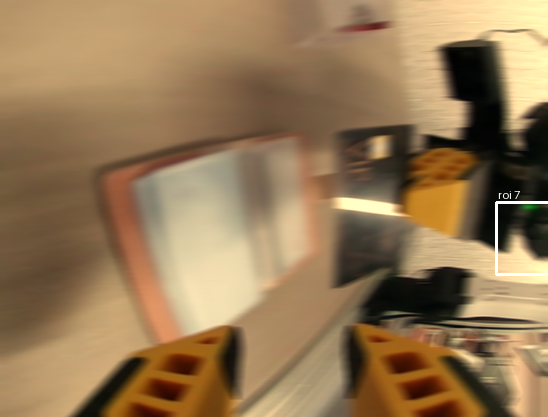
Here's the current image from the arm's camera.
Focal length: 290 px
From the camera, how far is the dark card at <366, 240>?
6.0 in

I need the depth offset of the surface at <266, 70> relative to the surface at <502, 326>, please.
-5.1 in

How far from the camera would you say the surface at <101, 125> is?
4.1 in

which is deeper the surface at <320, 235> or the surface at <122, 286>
The surface at <320, 235>

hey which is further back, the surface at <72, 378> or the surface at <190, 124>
The surface at <190, 124>

